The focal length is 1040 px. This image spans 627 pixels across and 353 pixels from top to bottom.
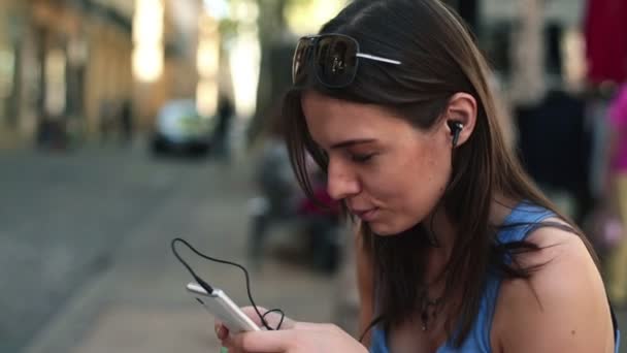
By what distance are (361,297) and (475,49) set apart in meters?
0.68

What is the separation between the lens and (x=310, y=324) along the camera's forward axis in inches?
68.3

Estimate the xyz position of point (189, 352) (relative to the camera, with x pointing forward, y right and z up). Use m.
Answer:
(6.52, -0.78, -1.11)

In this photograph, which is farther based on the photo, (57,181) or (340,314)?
(57,181)

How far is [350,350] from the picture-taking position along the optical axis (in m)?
1.71

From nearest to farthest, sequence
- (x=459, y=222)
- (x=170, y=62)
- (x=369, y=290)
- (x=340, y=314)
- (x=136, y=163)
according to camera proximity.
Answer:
(x=459, y=222)
(x=369, y=290)
(x=340, y=314)
(x=136, y=163)
(x=170, y=62)

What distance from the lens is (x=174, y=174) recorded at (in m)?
23.6

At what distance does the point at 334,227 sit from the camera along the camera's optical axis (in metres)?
9.63

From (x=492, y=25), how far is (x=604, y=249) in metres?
8.46

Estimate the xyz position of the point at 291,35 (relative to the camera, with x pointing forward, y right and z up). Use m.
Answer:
(28.31, -0.61, 3.85)

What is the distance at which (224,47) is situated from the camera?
60.2 metres

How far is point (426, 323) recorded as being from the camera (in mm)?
2078

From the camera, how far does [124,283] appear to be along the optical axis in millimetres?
9055

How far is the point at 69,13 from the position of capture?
3828cm

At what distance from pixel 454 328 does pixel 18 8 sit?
29.6 metres

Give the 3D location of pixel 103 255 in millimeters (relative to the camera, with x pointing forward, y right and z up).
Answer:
(10477, -2122, -798)

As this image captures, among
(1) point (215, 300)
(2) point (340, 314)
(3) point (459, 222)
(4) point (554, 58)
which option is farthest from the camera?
(4) point (554, 58)

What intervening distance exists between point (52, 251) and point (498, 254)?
8.99 m

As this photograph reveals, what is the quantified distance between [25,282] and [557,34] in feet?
35.1

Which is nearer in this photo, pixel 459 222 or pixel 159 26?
pixel 459 222

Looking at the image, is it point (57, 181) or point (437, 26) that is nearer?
point (437, 26)

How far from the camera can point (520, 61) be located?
1086 cm

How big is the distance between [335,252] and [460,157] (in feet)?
25.9
